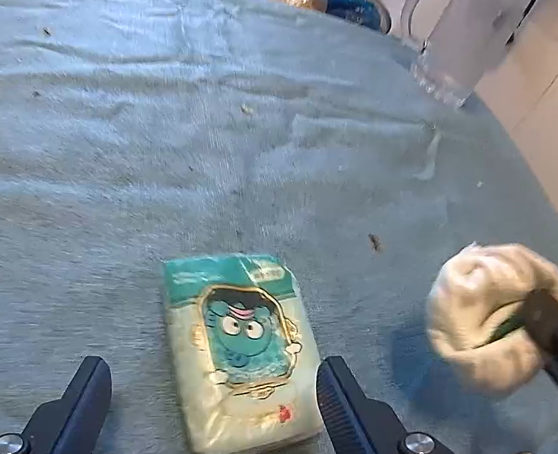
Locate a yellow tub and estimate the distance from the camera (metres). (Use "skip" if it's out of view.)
skip
